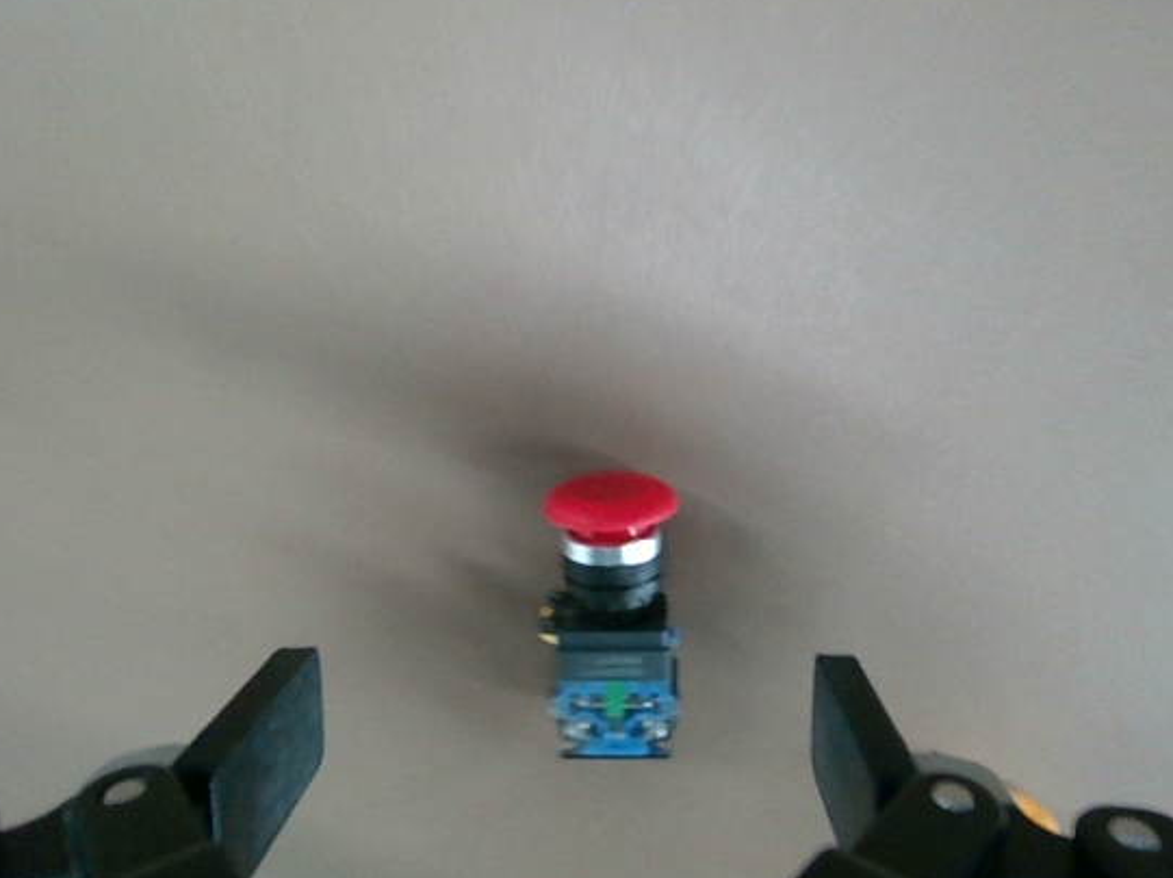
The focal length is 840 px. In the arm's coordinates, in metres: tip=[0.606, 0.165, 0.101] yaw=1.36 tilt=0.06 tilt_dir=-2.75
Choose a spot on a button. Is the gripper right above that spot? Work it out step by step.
Button: pixel (614, 610)
Spot straight below the gripper: (597, 564)
Offset right in the image ≈ 0.005 m
Offset up in the image ≈ -0.014 m
Image right, in the arm's axes = (cos(yaw), sin(yaw)) = (cos(1.36), sin(1.36)) = (0.209, 0.978)
Image up, in the arm's axes = (-sin(yaw), cos(yaw)) = (-0.978, 0.209)
Move = offset right × image right + offset up × image up = 0.005 × (0.209, 0.978) + (-0.014) × (-0.978, 0.209) = (0.015, 0.002) m
Goal = tip + move = (0.606, 0.165) + (0.015, 0.002) = (0.621, 0.167) m
Distance to move = √(0.015² + 0.002²) = 0.015 m
Lined up (within 0.02 m)? 0.015 < 0.02, so yes
